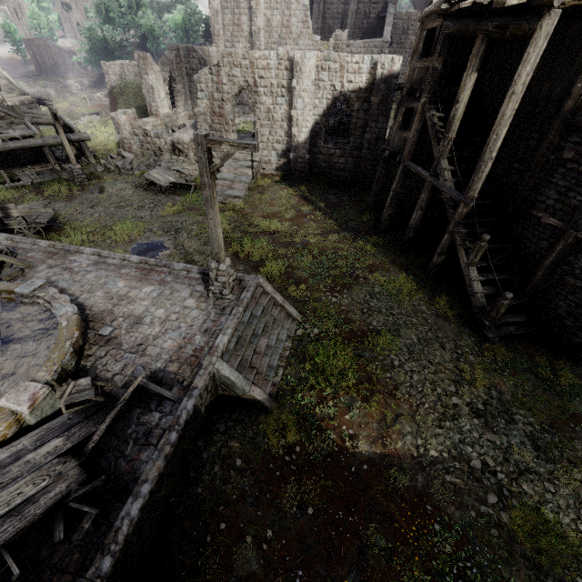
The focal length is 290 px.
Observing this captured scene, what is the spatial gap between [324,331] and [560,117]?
1034 centimetres

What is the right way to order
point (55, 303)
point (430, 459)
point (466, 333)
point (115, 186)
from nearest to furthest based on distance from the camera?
point (430, 459), point (55, 303), point (466, 333), point (115, 186)

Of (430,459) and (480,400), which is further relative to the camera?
(480,400)

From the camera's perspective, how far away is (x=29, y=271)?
10305 millimetres

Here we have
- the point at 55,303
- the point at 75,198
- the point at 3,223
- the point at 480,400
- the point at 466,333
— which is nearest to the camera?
the point at 55,303

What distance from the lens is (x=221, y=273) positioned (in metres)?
9.05

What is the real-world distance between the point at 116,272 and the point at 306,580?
10274 millimetres

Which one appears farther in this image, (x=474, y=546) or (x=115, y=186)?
(x=115, y=186)

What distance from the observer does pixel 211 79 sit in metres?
19.5

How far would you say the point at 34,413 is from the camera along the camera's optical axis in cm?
592

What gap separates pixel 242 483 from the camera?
6.87 meters

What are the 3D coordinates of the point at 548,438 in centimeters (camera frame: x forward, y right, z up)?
(784, 694, -398)

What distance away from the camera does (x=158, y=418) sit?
6441 millimetres

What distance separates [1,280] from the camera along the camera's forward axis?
8.72m

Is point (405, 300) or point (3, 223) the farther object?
point (3, 223)

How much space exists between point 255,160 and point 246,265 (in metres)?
11.5

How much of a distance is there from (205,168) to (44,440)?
6.63m

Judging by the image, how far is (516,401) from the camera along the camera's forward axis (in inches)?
344

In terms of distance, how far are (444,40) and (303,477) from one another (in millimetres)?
16097

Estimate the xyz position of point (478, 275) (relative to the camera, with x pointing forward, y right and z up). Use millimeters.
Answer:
(11180, 7214, 611)

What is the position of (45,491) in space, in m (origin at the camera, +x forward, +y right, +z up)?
(4.96, -4.17, -3.42)

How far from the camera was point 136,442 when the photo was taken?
6.04m

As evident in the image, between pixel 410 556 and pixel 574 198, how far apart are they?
11411 mm
